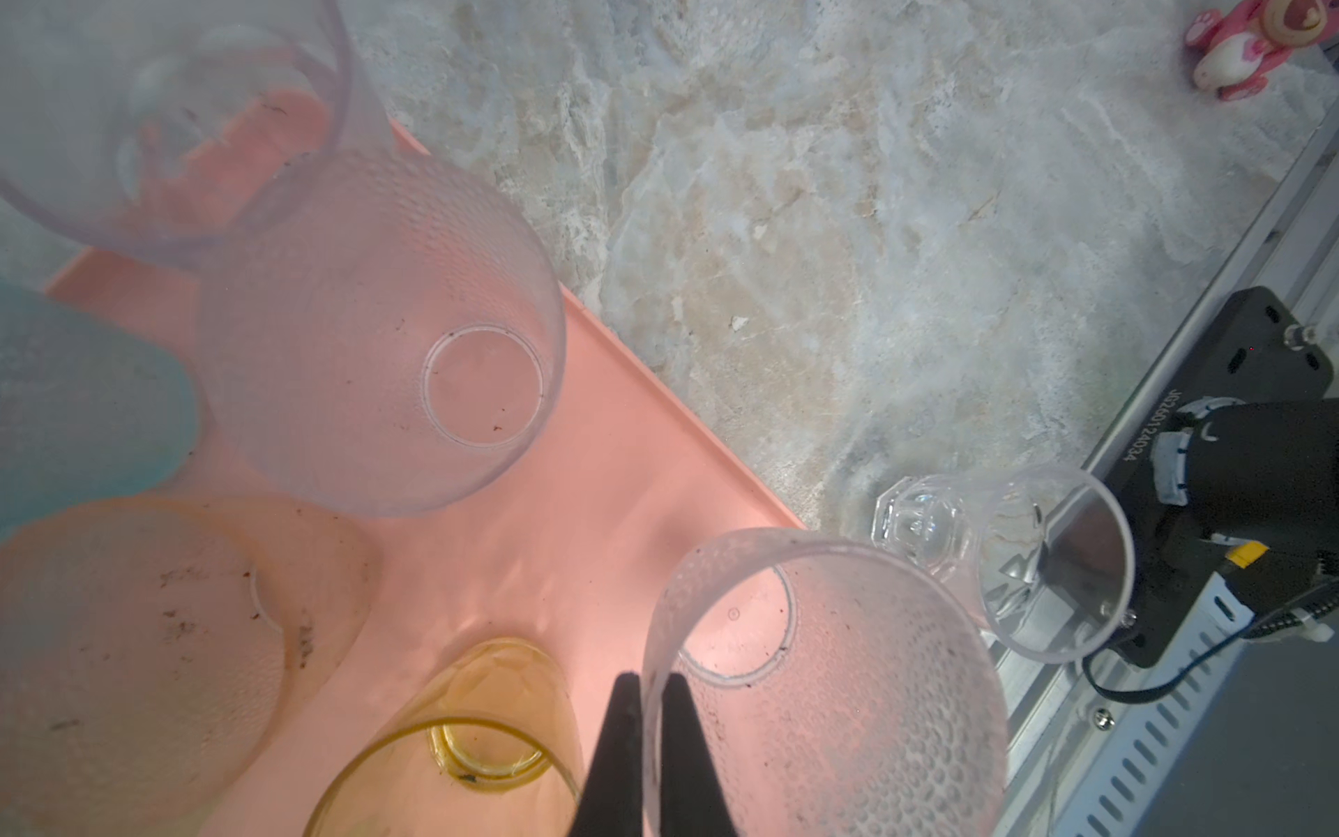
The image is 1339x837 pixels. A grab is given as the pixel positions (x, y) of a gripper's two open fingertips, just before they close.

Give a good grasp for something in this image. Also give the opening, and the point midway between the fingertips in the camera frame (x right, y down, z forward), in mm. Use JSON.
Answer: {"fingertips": [[1101, 656], [1144, 686]], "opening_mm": 29, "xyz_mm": [233, 113, 236]}

